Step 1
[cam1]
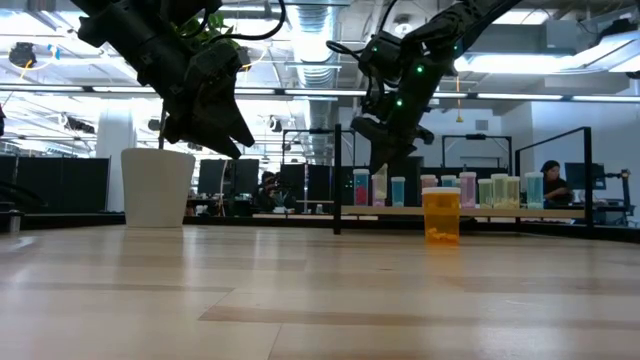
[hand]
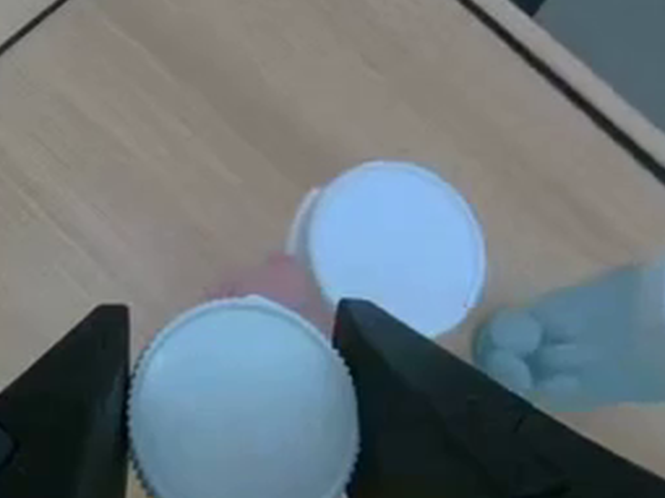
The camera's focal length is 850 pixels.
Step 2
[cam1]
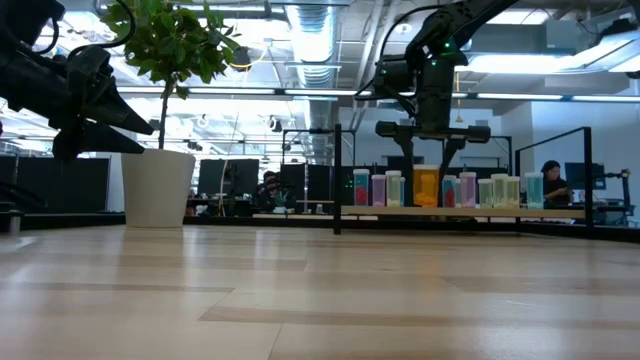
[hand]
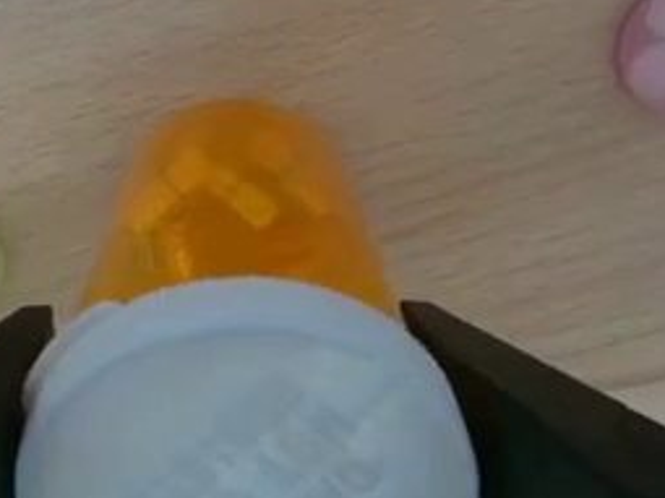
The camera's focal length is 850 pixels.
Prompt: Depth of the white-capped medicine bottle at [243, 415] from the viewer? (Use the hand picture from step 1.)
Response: The camera is 94 mm from the white-capped medicine bottle at [243, 415].

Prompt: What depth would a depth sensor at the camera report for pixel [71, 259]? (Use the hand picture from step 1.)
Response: Close to 169 mm.

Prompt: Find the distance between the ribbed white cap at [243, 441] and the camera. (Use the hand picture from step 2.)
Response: It's 78 mm away.

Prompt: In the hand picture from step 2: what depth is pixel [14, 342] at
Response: 88 mm or so.

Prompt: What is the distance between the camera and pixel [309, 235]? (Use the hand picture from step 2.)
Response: 106 mm.

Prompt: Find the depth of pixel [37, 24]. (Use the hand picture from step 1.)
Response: Approximately 178 mm.

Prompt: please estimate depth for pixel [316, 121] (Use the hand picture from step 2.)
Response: The camera is 146 mm from pixel [316, 121].

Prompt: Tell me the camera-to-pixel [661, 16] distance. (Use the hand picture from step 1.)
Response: It's about 1419 mm away.

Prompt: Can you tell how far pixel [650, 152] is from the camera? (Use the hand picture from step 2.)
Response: 153 mm or so.

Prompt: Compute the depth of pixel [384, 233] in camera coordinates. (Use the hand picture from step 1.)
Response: Its depth is about 124 mm.

